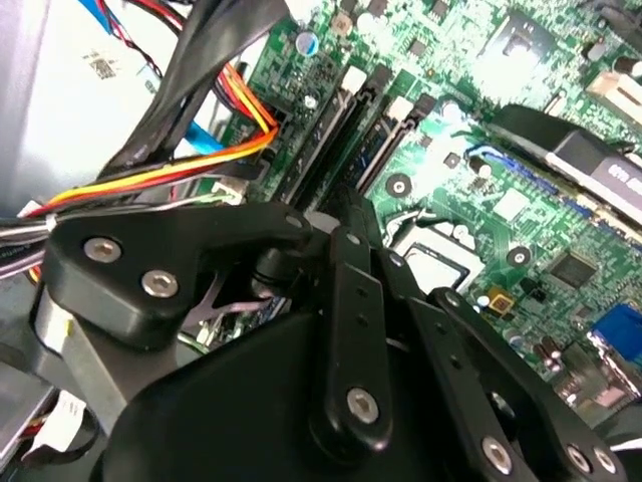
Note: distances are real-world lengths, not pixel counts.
**Question:** Please determine how far apart the point at (152, 26) and the point at (557, 127) are.
**Answer:** 154 millimetres.

**Question:** Please determine how far apart the point at (412, 314) and the point at (498, 376) are.
**Answer:** 29 millimetres.

**Question:** Please determine how far apart the point at (341, 335) and the point at (284, 266) are.
**Answer:** 40 millimetres.

**Question:** How much distance separates the camera from the point at (557, 127)?
**Answer:** 112 millimetres.

**Question:** what is distance of the point at (396, 212) to the camera
**Answer:** 190 millimetres.

**Question:** What's the distance to the point at (341, 335) from the camera position?
**Answer:** 77 millimetres.

